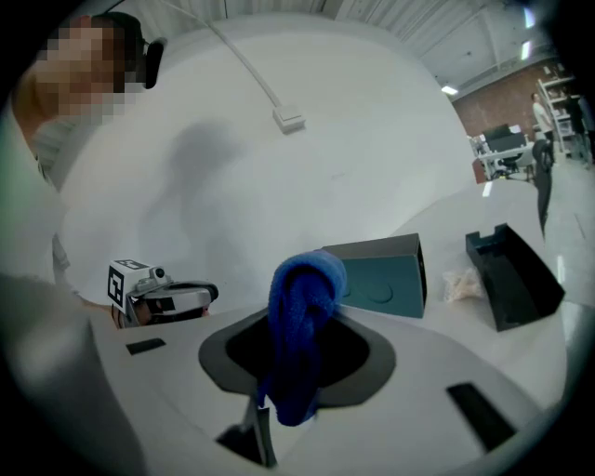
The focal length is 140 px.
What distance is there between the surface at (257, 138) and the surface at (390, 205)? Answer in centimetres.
57.7
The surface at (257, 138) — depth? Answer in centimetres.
41.4
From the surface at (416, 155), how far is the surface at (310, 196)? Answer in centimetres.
64.9
